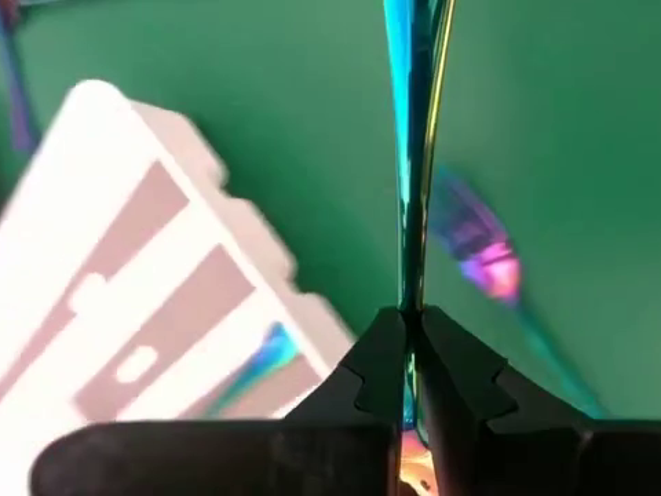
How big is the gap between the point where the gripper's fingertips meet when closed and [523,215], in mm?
96

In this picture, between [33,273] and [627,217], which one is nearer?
[627,217]

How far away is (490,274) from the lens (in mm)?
187

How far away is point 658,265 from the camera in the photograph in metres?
0.16

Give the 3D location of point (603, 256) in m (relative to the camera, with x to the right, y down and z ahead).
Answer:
(0.108, 0.003, 0.165)

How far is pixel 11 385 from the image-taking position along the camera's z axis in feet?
1.25

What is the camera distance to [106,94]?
0.689ft

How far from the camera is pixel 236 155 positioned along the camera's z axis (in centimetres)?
23.8

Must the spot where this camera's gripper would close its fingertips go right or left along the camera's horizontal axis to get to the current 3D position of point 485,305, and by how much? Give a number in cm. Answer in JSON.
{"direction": "right", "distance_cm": 4.7}

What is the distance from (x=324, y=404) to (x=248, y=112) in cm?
19.4

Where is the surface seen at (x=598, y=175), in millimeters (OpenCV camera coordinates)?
(102, -28, 160)

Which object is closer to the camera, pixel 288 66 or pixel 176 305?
pixel 288 66

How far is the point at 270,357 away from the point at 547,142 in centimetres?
17.3

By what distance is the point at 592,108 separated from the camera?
15.6cm

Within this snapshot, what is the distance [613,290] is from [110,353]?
0.987 feet

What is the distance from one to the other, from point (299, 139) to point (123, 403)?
226mm

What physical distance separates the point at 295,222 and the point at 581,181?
133 millimetres

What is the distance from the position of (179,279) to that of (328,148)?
0.12 metres

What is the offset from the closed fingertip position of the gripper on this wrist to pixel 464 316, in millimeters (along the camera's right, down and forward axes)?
(39, 11, 89)

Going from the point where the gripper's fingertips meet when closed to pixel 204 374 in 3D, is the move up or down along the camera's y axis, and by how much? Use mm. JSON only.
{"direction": "down", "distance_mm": 55}

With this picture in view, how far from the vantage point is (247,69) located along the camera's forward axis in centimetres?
22.4

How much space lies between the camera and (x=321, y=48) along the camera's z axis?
0.20 metres

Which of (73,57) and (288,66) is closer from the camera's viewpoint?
(288,66)

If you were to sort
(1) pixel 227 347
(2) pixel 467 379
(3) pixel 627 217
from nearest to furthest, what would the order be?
(2) pixel 467 379 → (3) pixel 627 217 → (1) pixel 227 347

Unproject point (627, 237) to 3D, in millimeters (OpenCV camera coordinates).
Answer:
(114, -4, 159)

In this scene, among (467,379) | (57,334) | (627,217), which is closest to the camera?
(467,379)

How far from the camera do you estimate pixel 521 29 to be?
163 mm
